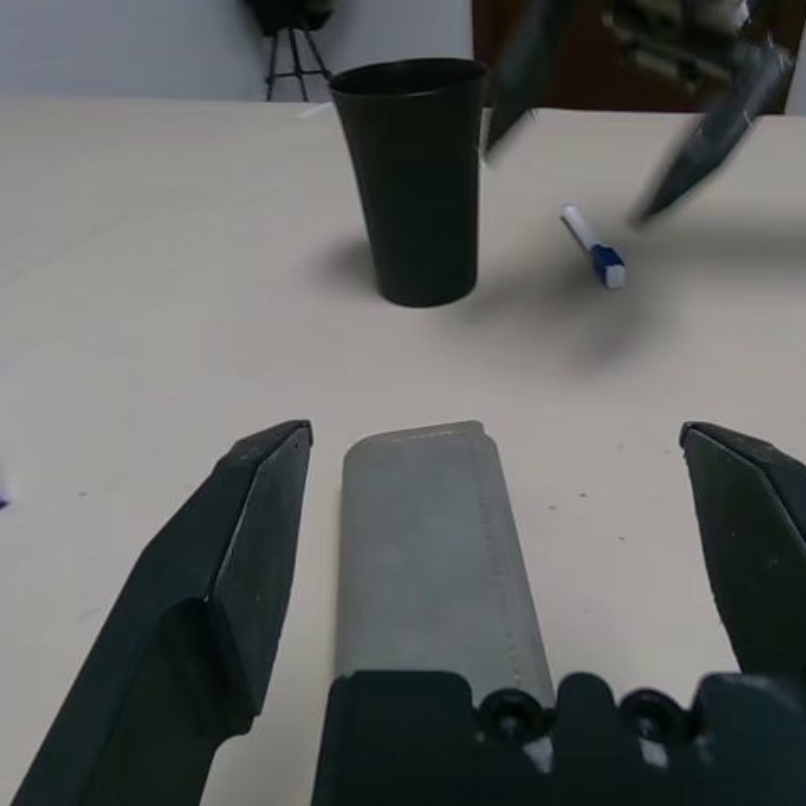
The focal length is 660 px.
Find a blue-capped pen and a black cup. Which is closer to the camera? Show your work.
Blue-capped pen: pixel (608, 264), depth ≈ 38.2 cm
Black cup: pixel (410, 113), depth ≈ 30.1 cm
Compare the depths: 30.1 < 38.2
Answer: black cup
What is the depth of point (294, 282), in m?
0.41
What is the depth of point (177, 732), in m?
0.08
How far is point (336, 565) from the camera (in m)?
0.23
